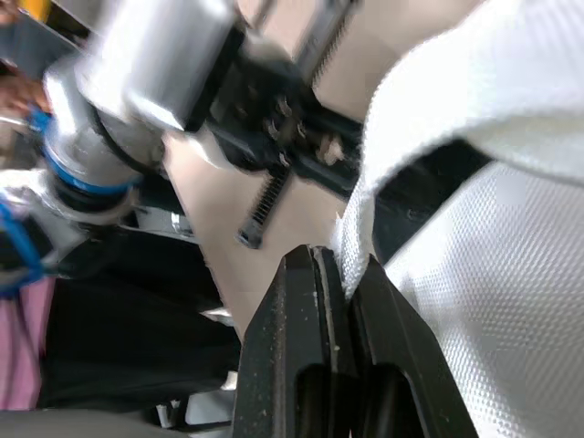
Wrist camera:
Input: Estimate the distance from the camera to the surface at (277, 142).
Output: 145 mm.
Input: Roughly how far is the surface at (301, 56) from the surface at (277, 142) in the actual scene?
Output: 39 mm.
Input: Can you tell how far the surface at (75, 131) is from the camera?
Output: 214 mm.
Input: From this vantage point, how far off is the surface at (301, 56)?
Output: 149 mm.
